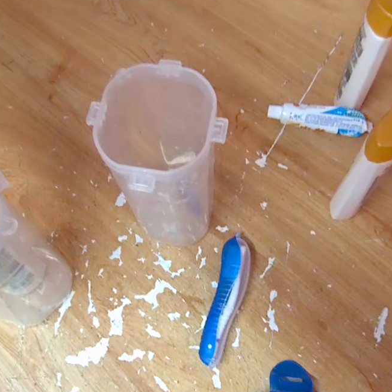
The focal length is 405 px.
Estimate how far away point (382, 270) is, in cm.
35.3
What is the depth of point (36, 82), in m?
0.44
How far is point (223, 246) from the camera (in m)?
0.36
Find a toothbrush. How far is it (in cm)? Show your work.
Location: (225, 298)
Endpoints: (211, 366), (242, 237)
Size in the image = sqrt((242 - 211)**2 + (366 - 237)**2) = 133 px
Actual size ~ 10.5 cm
Depth = focal length * actual size / size in the image = 405 * 10.5 / 133 = 32.0 cm
